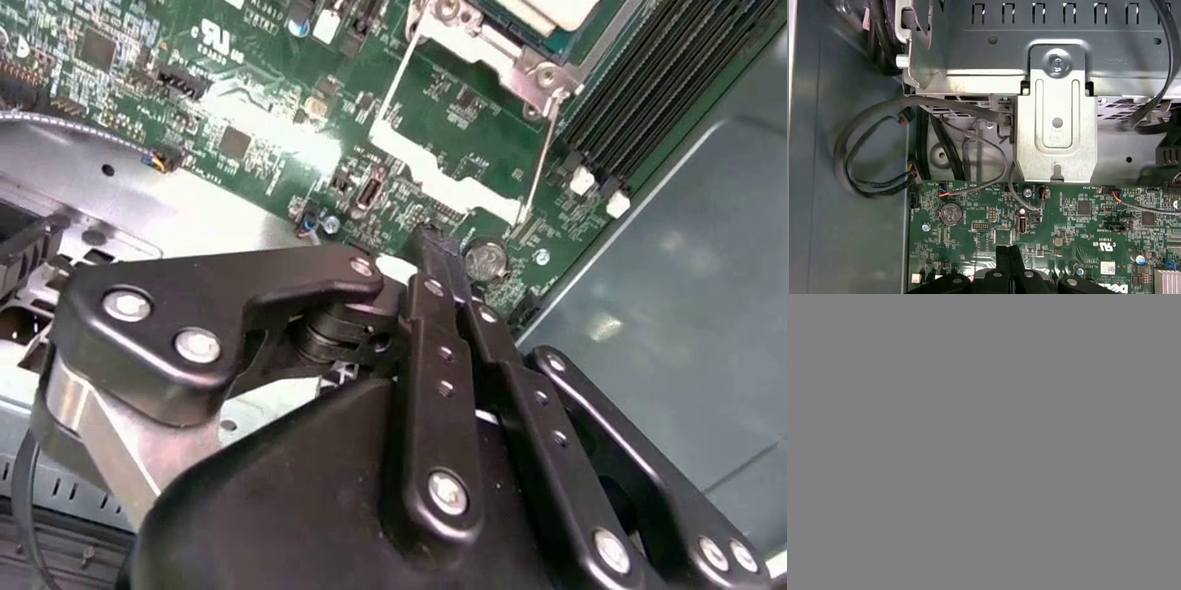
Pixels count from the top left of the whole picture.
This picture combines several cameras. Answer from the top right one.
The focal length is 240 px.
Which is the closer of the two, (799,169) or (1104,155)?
(799,169)

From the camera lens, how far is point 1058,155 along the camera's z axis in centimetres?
14.4

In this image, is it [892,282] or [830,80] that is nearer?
[830,80]

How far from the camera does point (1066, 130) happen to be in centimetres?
14.5

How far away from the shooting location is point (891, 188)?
18.1 centimetres

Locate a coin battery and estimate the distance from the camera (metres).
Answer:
(951,213), 0.221 metres

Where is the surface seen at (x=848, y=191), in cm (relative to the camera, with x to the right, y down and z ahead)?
(-7.7, 2.3, 13.7)

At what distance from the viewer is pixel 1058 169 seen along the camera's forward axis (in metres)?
0.145

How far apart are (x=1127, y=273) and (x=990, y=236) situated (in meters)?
0.129

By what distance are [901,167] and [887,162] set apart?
27mm

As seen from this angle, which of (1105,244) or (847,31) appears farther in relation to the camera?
(1105,244)

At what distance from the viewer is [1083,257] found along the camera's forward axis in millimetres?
221

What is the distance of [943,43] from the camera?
0.139m

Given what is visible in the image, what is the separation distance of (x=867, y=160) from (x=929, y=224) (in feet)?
0.324

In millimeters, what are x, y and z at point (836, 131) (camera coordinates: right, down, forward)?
(-78, -10, 128)

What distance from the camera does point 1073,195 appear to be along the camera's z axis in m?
0.223

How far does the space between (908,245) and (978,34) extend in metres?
0.195

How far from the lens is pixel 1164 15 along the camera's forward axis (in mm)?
126
